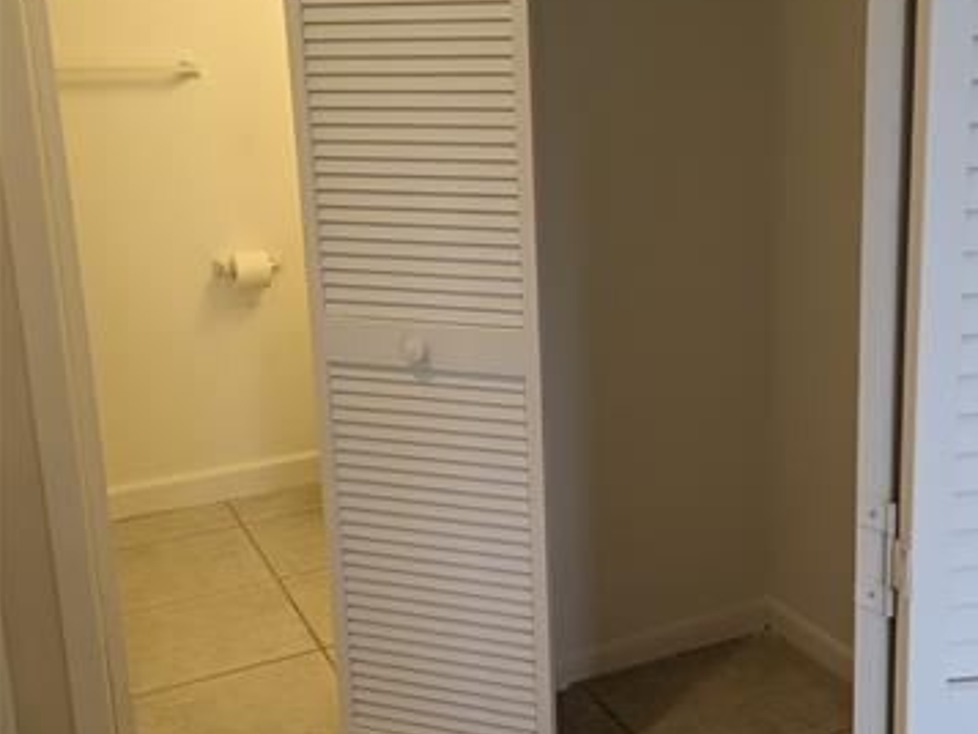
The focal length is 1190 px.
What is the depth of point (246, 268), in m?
3.622
